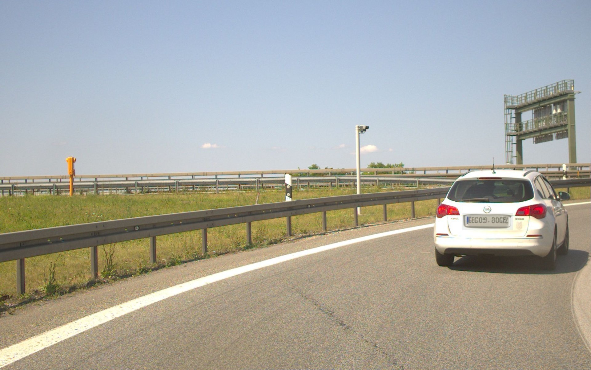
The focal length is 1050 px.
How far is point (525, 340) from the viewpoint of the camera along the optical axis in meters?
9.46

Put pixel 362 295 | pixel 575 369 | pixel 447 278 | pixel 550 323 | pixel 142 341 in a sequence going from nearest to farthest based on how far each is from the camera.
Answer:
pixel 575 369 < pixel 142 341 < pixel 550 323 < pixel 362 295 < pixel 447 278

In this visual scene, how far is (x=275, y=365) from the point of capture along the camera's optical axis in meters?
8.13

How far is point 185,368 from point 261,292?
4739 mm

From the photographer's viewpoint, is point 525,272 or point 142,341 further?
point 525,272

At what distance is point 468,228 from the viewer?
48.4 feet

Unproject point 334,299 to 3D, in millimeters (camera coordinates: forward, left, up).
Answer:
(12156, -475, -1354)

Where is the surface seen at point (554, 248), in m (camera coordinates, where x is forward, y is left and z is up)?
(14.72, -3.65, -0.93)

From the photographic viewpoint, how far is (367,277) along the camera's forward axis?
14.4 meters

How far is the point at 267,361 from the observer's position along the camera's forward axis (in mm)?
8209

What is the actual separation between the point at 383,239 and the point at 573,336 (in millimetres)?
11210

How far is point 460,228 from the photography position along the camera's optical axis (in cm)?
1480

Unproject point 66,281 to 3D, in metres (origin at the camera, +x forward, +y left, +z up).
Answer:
(12.71, 2.74, -1.19)

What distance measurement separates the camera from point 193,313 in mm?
10863

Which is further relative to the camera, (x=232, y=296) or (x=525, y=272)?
(x=525, y=272)

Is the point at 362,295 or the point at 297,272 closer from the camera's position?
the point at 362,295

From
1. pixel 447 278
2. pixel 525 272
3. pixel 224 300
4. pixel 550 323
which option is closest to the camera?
pixel 550 323

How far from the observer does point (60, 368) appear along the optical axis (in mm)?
7813

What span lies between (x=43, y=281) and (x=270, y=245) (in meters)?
6.25

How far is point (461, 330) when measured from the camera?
9966 millimetres

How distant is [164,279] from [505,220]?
4.75 metres

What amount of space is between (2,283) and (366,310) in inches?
191

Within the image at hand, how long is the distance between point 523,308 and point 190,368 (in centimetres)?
493
